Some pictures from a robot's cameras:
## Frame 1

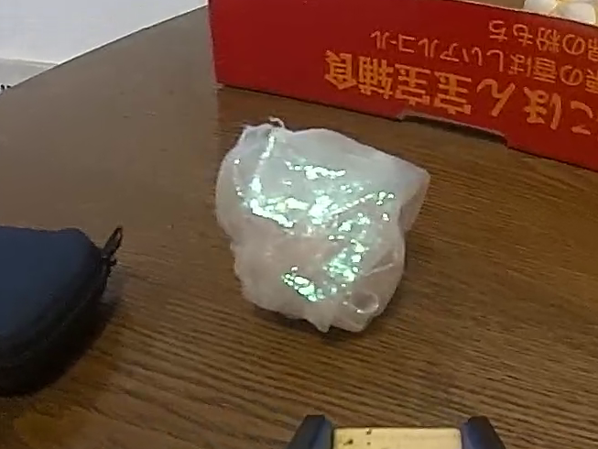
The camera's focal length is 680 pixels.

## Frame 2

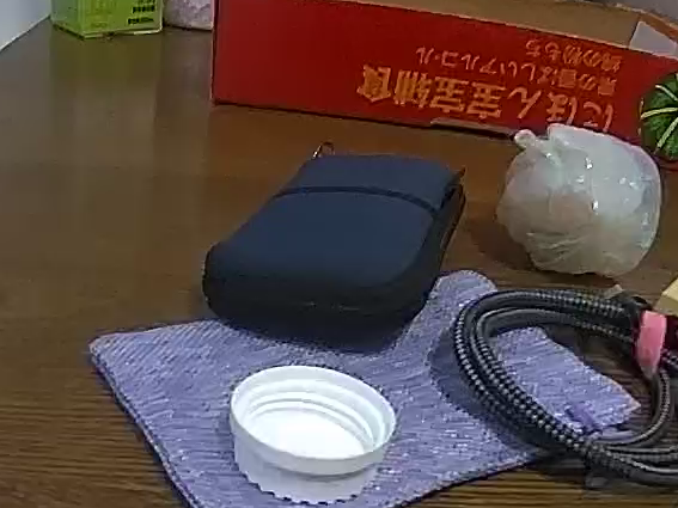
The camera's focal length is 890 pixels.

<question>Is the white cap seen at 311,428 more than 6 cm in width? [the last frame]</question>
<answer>no</answer>
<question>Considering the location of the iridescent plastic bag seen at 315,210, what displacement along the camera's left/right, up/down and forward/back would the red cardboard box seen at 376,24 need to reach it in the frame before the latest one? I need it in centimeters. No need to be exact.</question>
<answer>1 cm left, 11 cm down, 14 cm back</answer>
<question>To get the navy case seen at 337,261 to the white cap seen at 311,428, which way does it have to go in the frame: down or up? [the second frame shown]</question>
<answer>down</answer>
